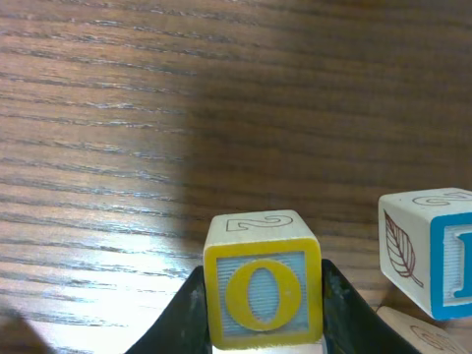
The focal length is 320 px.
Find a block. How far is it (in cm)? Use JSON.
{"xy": [263, 250], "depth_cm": 8.1}
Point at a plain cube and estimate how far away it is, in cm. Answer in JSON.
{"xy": [429, 338], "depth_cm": 11.0}
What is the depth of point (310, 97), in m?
0.107
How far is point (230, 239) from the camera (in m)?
0.084
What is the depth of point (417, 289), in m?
0.092
